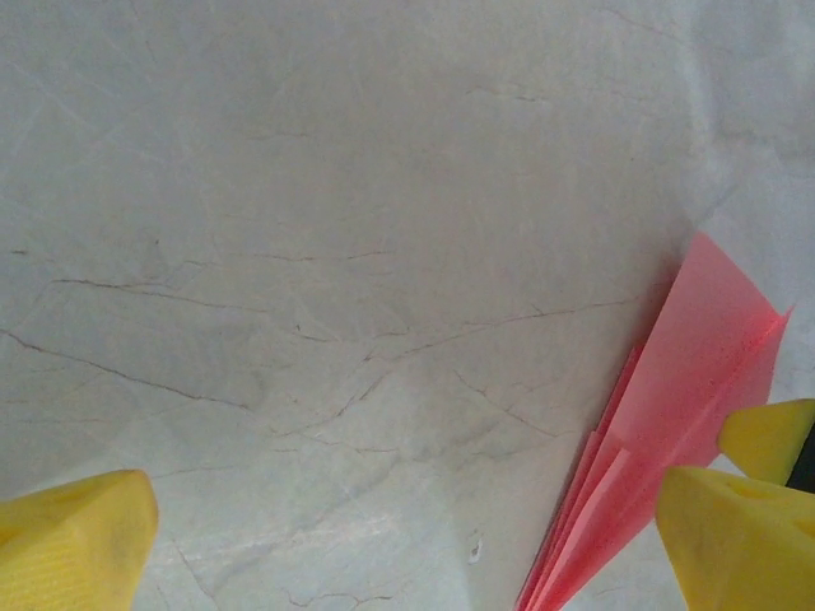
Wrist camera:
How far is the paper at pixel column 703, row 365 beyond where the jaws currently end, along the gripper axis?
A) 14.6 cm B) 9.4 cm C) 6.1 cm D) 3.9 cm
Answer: A
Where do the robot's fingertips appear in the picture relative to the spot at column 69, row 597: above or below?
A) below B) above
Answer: B
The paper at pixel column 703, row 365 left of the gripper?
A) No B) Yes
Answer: A
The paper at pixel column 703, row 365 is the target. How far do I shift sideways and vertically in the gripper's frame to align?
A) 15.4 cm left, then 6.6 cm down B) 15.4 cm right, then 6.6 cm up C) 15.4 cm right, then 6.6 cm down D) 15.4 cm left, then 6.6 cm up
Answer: C
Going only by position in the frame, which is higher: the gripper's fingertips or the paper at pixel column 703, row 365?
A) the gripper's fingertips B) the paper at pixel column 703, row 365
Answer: B
